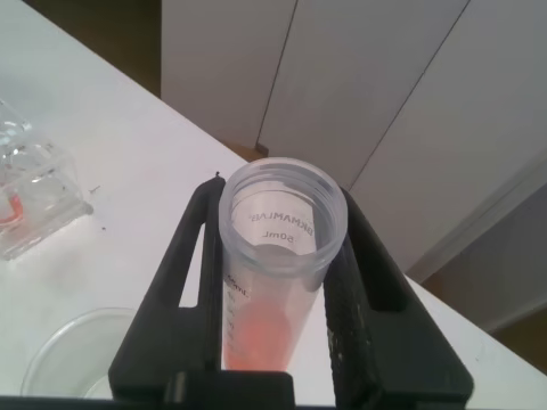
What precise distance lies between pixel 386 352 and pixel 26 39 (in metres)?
0.605

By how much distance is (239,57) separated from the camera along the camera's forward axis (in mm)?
1226

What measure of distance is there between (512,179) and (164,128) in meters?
0.649

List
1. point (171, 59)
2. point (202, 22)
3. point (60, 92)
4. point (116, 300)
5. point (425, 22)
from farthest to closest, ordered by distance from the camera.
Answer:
point (171, 59), point (202, 22), point (425, 22), point (60, 92), point (116, 300)

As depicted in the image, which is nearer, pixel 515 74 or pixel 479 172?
pixel 515 74

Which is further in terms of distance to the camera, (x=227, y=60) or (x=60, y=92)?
(x=227, y=60)

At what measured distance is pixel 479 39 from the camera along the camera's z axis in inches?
32.41

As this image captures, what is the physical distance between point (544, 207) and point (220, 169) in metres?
0.861

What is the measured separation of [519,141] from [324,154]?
65.6cm

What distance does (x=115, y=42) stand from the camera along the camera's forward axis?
6.035ft

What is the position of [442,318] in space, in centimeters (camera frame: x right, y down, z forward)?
(15.7, 10.6, 35.9)

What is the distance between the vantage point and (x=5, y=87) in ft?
1.375

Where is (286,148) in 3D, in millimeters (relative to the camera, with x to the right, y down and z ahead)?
(45, -210, 1394)

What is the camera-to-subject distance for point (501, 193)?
0.757 m

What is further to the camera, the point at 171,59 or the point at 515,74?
the point at 171,59

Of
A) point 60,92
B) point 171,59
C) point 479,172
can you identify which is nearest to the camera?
point 60,92

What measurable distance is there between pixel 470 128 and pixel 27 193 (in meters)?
0.840

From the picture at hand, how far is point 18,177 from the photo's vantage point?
272 millimetres

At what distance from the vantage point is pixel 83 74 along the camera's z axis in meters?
0.459

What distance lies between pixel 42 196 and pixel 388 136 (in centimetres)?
99.8

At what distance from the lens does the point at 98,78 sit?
459 mm

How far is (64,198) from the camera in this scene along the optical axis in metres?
0.325

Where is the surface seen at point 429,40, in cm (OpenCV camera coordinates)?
(37.5, -40.0, 93.8)
